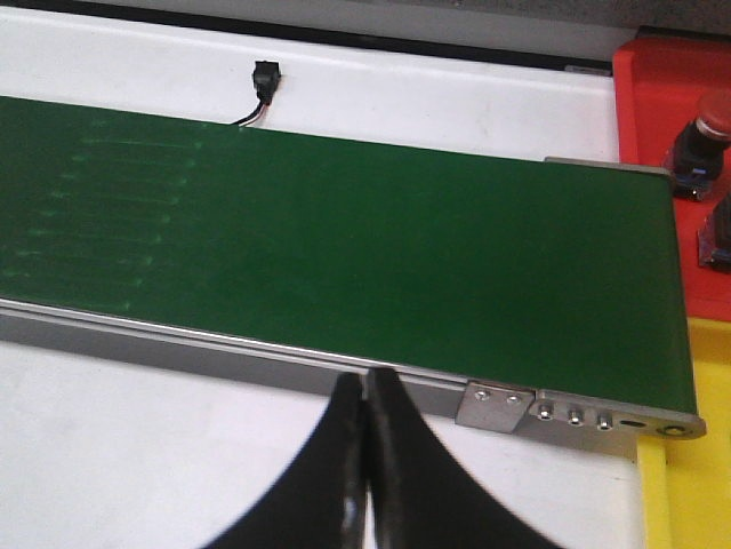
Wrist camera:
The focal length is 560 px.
Give me the fingertip distance to the yellow tray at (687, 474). Answer in centimeters. Digits only.
28.3

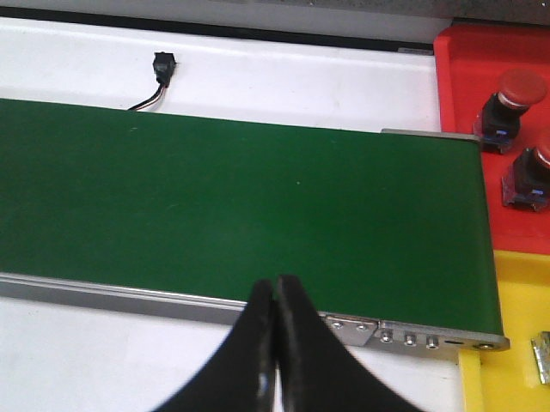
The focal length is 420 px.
Give me the fingertip distance to the red button at (522, 86). Answer in centimeters. Digits only.
32.2

